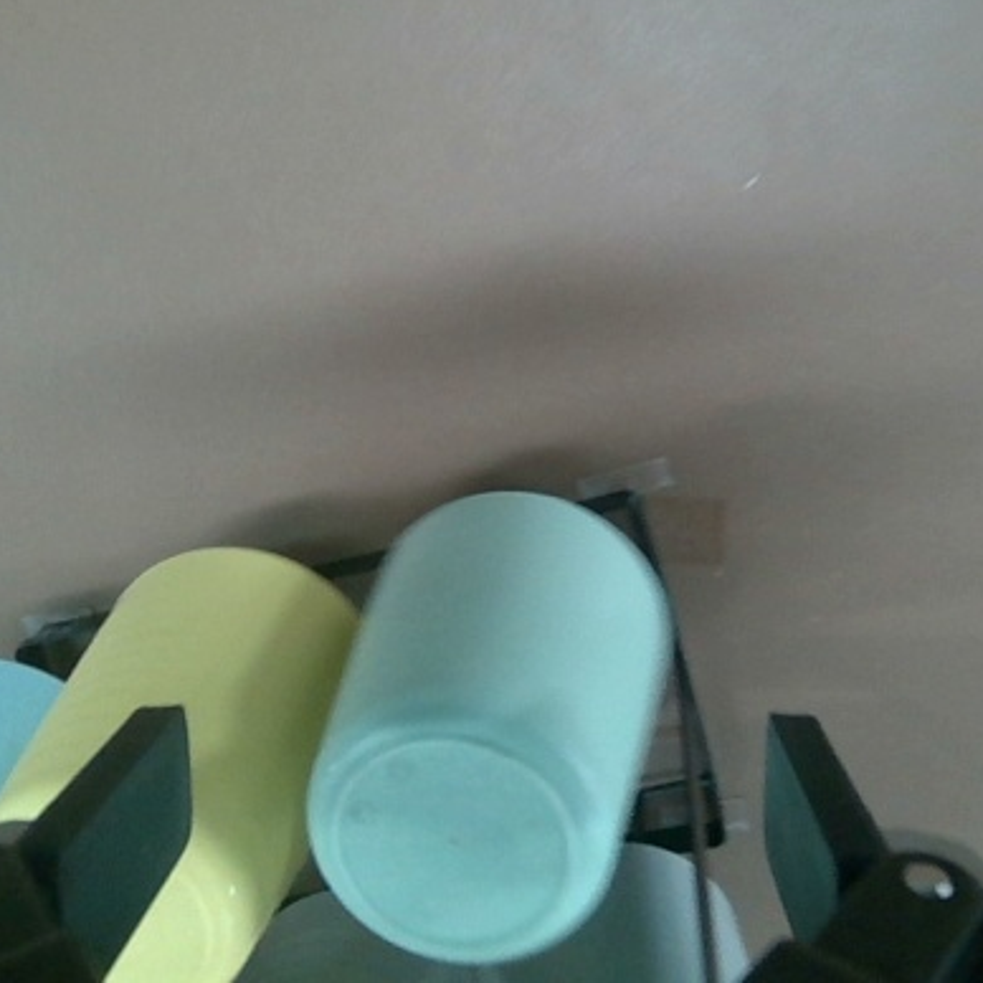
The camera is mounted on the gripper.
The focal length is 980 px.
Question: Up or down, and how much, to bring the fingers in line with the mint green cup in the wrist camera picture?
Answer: Down 8 millimeters.

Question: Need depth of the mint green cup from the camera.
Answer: Roughly 178 millimeters.

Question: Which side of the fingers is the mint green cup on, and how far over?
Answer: Left 1 millimeter.

